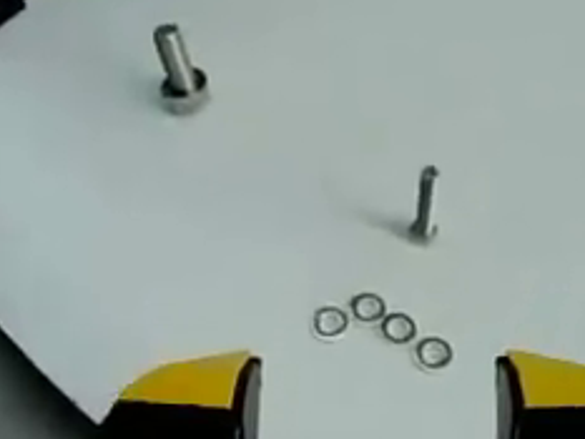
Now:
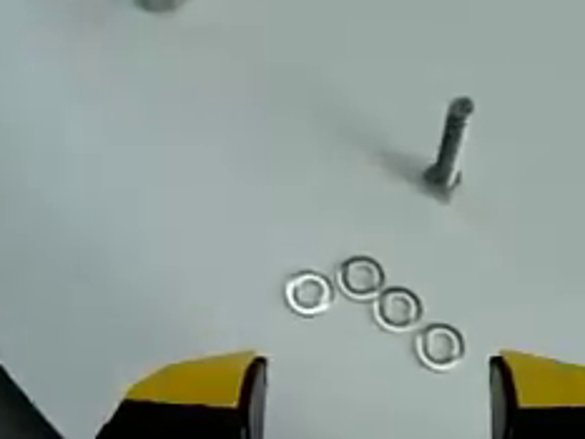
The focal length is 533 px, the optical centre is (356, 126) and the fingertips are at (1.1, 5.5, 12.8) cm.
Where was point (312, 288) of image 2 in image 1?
[331, 320]
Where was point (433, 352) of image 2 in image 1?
[427, 359]
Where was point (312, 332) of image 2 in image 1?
[332, 352]
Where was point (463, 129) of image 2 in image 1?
[433, 189]
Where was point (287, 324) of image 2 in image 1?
[313, 348]
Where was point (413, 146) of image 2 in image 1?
[397, 208]
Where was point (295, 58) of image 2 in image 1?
[298, 146]
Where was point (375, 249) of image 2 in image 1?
[377, 287]
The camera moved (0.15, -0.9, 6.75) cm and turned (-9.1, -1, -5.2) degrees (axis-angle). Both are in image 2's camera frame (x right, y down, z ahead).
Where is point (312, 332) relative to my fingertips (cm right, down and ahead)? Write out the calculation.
Same point in image 1: (332, 352)
Lens distortion: too large to triangulate
Depth by eye: about 19.6 cm
Right of the camera: about -1.7 cm
Down from the camera: about 8.0 cm
Offset = (right, down, depth) - fingertips = (-1.7, 8.0, 19.6) - (1.1, 5.5, 12.8) = (-2.8, 2.5, 6.8) cm
If I closed now, would that point be between the fingertips? no
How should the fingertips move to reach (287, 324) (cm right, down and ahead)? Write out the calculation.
Same point in image 1: (313, 348)
Lens distortion: too large to triangulate
Depth by eye: about 19.7 cm
Right of the camera: about -2.7 cm
Down from the camera: about 7.8 cm
Offset = (right, down, depth) - fingertips = (-2.7, 7.8, 19.7) - (1.1, 5.5, 12.8) = (-3.8, 2.3, 6.9) cm
If I closed now, would that point be between the fingertips? no
